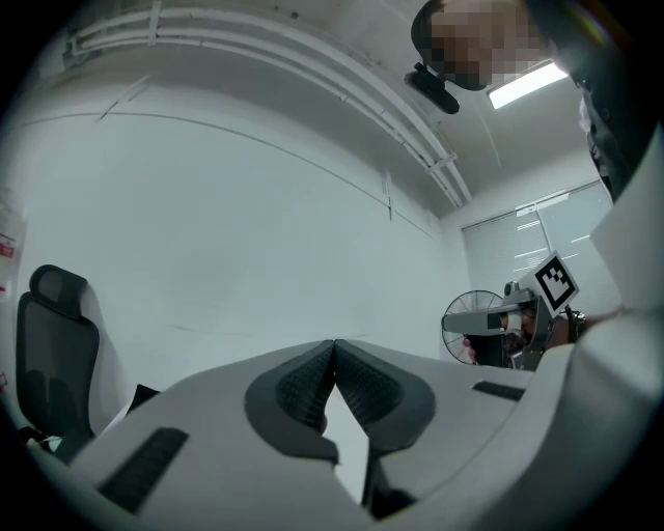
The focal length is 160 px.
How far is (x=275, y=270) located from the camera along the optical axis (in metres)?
0.69

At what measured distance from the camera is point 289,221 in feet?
2.57

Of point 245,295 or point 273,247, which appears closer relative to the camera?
point 245,295

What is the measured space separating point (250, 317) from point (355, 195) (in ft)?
3.43

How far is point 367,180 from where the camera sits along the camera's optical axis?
4.158 feet

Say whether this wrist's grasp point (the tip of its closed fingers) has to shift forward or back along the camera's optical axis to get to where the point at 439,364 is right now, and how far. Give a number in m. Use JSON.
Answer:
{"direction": "back", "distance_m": 0.052}

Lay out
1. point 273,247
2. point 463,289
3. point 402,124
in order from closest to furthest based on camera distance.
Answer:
point 273,247 → point 402,124 → point 463,289

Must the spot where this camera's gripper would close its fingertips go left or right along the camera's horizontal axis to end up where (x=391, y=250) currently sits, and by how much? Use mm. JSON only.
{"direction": "right", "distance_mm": 463}

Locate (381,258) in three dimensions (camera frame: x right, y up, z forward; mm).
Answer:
(354, 45, 1112)

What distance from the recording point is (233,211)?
2.083 feet

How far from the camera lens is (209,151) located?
1.950 ft

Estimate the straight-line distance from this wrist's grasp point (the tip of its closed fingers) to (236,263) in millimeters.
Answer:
650

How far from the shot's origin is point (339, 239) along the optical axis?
3.079ft

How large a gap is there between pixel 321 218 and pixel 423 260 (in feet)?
3.93

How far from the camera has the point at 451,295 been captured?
1.79m

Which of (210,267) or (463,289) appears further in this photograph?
(463,289)

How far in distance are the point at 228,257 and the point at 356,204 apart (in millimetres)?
892

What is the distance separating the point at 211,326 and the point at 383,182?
1718 millimetres

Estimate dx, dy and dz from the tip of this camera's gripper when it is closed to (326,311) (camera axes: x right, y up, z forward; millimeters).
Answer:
(-41, -189, 678)

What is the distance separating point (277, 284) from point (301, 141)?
1.02 meters

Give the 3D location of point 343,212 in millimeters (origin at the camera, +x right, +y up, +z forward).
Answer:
(74, 353, 1010)

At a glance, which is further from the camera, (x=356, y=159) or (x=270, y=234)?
(x=356, y=159)

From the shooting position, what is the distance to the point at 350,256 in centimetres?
95.4

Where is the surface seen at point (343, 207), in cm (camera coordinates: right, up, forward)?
(7.5, 38.5, 101.9)

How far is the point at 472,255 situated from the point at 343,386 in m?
2.37

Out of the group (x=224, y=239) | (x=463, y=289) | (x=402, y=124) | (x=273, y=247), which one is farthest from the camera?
(x=463, y=289)

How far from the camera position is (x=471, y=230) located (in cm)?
166.6
